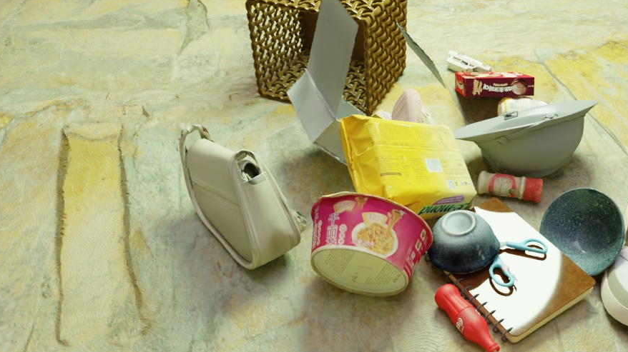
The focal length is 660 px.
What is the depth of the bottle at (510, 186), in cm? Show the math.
Opposite edges: (477, 182), (541, 191)
Real size ≈ 11.1 cm
Apparent size = √((541 - 477)² + (191 - 182)²) = 65 px
Depth = focal length × real size / apparent size = 660 × 11.1 / 65 = 112.7 cm
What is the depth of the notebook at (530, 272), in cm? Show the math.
Opposite edges: (473, 208), (580, 300)
Real size ≈ 21.1 cm
Apparent size = √((580 - 473)² + (300 - 208)²) = 141 px
Depth = focal length × real size / apparent size = 660 × 21.1 / 141 = 98.8 cm
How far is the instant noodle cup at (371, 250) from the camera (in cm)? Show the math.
Opposite edges: (311, 242), (431, 242)
Real size ≈ 16.7 cm
Apparent size = 431 - 311 = 120 px
Depth = focal length × real size / apparent size = 660 × 16.7 / 120 = 91.8 cm
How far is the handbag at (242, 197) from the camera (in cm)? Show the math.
Opposite edges: (185, 127), (281, 256)
Real size ≈ 24.8 cm
Apparent size = √((281 - 185)² + (256 - 127)²) = 161 px
Depth = focal length × real size / apparent size = 660 × 24.8 / 161 = 101.7 cm
